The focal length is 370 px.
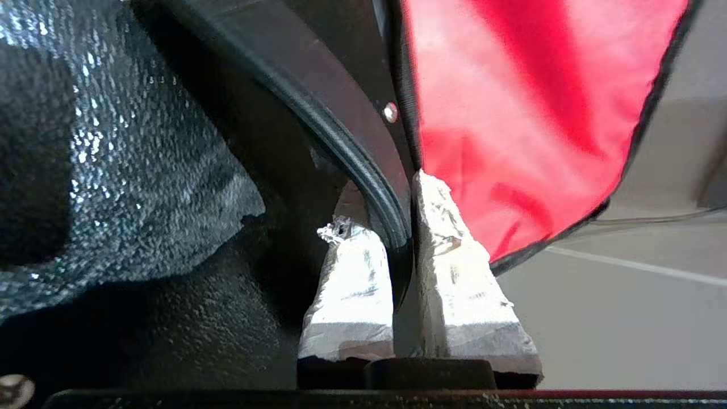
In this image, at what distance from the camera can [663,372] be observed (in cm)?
53.9

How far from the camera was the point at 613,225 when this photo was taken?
52.2 cm

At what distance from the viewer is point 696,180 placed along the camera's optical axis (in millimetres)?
370

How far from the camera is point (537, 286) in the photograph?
680 mm

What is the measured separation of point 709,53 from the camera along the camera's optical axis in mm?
265

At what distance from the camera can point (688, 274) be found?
574 mm

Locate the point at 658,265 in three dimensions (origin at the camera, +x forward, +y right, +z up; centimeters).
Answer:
(58.9, 47.2, -9.0)

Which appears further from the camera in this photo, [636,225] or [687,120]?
[636,225]

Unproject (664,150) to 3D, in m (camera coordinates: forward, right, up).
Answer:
(0.356, 0.292, 0.058)

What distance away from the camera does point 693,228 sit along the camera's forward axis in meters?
0.455

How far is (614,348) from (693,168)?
0.348 m

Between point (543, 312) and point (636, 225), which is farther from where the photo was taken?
point (543, 312)

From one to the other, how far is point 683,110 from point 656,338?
16.37 inches

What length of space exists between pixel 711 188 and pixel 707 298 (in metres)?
0.293

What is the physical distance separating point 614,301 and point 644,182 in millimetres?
292

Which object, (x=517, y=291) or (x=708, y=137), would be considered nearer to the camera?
(x=708, y=137)

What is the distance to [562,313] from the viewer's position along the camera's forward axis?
0.638 m
